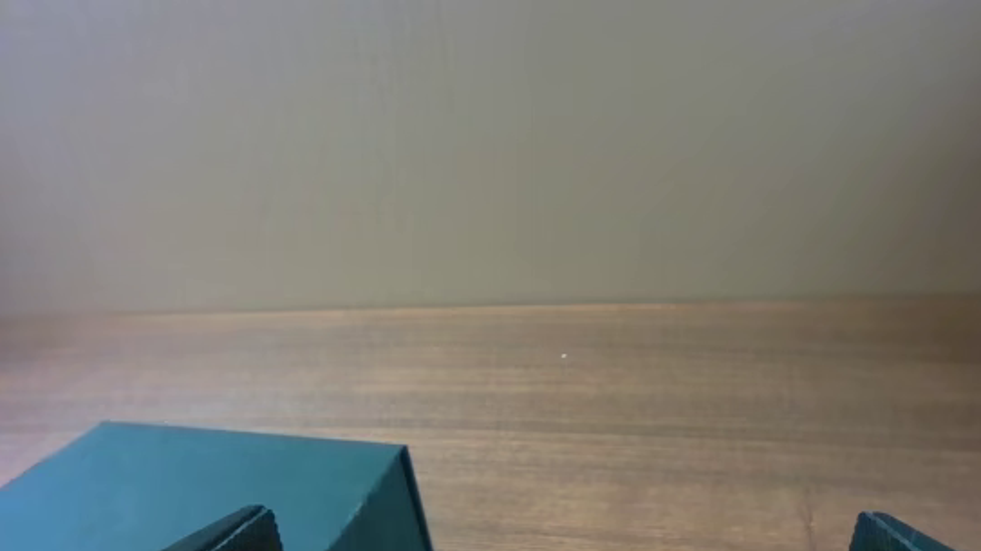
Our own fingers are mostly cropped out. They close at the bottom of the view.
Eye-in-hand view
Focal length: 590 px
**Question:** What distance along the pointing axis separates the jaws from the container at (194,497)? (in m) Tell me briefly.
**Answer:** Approximately 0.141 metres.

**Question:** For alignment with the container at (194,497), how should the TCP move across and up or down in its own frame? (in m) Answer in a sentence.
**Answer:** The gripper should go 0.176 metres to the left and 0.116 metres down.

